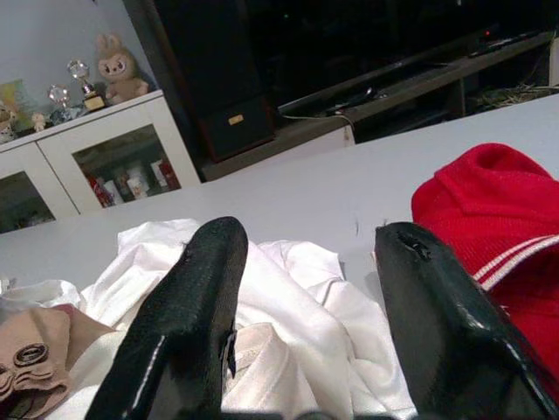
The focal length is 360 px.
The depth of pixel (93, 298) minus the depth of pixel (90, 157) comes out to -79.2 centimetres.
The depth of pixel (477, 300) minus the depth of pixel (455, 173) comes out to -12.9 centimetres.
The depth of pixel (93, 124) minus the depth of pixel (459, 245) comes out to 89.7 centimetres.
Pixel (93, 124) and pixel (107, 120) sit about 4.3 centimetres from each other.
